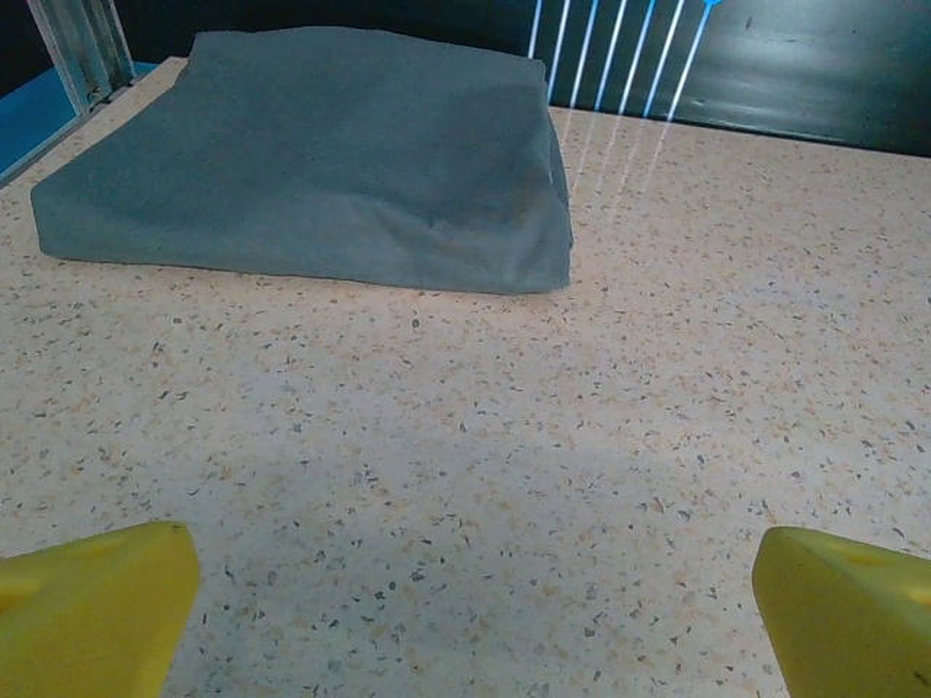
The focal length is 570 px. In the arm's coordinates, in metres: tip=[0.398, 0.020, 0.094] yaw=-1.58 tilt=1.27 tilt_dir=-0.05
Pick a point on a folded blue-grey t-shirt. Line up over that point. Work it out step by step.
Folded blue-grey t-shirt: at (322, 162)
Going straight down, the gripper lands at: (438, 693)
Error right in the image ≈ -0.068 m
Error up in the image ≈ 0.207 m
Image right, in the arm's axes = (cos(yaw), sin(yaw)) = (cos(-1.58), sin(-1.58)) = (-0.009, -1.000)
Image up, in the arm's axes = (-sin(yaw), cos(yaw)) = (1.000, -0.009)
Move = error right · image right + error up · image up = -0.068 · (-0.009, -1.000) + 0.207 · (1.000, -0.009) = (0.208, 0.066) m
Target = tip + move = (0.398, 0.020) + (0.208, 0.066) = (0.606, 0.086) m
Length of the move = √(0.208² + 0.066²) = 0.218 m
Lined up to begin with (within 0.02 m)? 0.218 ≥ 0.02, so no
